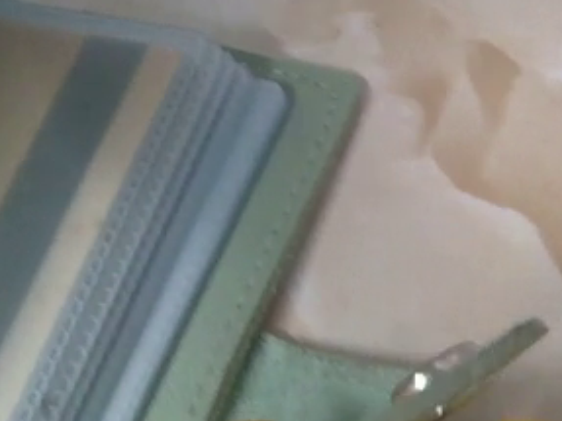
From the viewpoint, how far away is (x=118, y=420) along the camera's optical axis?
112 millimetres

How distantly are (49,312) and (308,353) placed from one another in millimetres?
37

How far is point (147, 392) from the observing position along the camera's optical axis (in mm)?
113

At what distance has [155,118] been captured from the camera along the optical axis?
119 mm

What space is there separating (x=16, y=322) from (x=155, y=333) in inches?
0.76

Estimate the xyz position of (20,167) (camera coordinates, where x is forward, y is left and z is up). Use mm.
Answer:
(124, 40, 7)

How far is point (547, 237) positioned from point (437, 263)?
16 mm

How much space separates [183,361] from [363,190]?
3.6 cm

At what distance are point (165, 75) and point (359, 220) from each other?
37 mm

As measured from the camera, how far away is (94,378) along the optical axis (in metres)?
0.112

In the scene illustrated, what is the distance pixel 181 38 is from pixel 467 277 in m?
0.058

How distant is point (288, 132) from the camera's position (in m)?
0.124

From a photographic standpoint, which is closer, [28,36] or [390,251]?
[390,251]

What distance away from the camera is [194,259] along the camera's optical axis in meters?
0.117

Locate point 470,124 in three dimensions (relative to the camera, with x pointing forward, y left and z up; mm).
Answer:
(113, -29, 13)

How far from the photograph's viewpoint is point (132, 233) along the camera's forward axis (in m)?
0.115

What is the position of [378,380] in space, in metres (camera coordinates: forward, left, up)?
(0.105, -0.013, -0.023)

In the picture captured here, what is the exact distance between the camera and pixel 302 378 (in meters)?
0.109

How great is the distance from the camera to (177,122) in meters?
0.119
